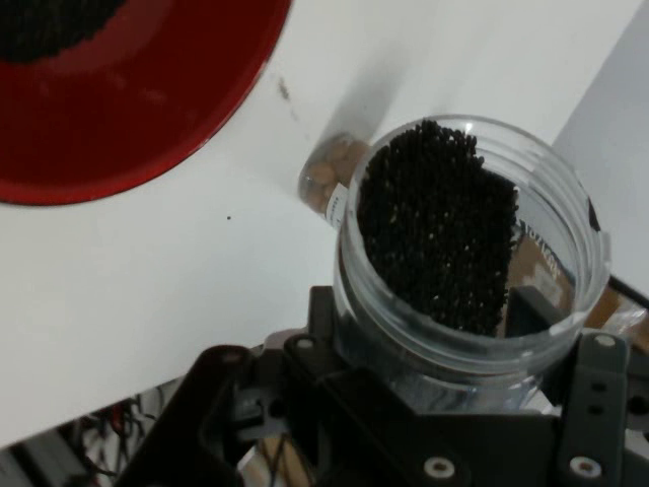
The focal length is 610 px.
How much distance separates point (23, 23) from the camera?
0.228 m

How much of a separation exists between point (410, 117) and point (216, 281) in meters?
0.206

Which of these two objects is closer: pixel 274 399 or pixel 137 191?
pixel 274 399

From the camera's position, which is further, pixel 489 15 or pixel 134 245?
pixel 489 15

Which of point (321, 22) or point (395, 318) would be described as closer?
point (395, 318)

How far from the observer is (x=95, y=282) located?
0.351m

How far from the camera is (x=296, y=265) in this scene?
50.9cm

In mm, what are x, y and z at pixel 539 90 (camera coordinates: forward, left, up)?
(676, -235, 166)

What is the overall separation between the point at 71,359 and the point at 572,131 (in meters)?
0.848

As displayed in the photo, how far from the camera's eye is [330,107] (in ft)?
1.352

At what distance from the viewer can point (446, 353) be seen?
0.141 meters

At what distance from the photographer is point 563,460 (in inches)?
3.81

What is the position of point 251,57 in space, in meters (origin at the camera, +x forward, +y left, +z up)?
(0.251, 0.030, 0.076)

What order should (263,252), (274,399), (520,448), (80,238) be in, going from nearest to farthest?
1. (520,448)
2. (274,399)
3. (80,238)
4. (263,252)

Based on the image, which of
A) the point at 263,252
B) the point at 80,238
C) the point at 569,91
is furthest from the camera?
the point at 569,91

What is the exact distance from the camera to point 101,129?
0.789 ft

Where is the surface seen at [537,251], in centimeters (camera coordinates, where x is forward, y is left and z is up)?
(18.5, -6.4, -0.2)

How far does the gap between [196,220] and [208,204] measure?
0.042ft

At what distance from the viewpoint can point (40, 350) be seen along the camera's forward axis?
1.154ft

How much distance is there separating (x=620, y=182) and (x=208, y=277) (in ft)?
2.484

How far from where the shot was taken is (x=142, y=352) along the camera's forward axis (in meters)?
0.422

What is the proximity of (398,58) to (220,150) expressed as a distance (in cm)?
15.5

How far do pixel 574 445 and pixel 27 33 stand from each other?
9.01 inches
